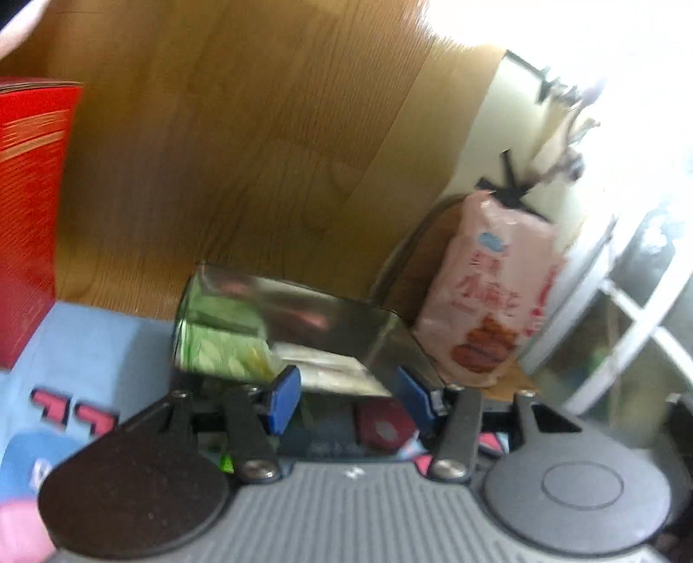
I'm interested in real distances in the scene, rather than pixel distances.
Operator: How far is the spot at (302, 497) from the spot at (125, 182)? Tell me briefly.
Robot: Best guess: 0.286 metres.
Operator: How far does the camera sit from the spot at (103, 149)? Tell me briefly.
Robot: Close to 0.188 metres.
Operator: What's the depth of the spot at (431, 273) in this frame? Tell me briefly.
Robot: Depth: 0.392 metres.
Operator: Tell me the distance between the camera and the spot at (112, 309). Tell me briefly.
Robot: Looks like 0.245 metres.
